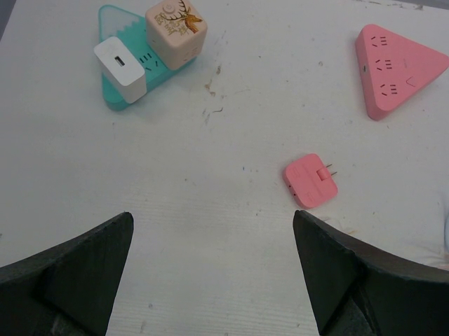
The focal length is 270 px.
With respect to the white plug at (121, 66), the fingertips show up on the right side of the frame.
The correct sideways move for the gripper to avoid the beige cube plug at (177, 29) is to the right.
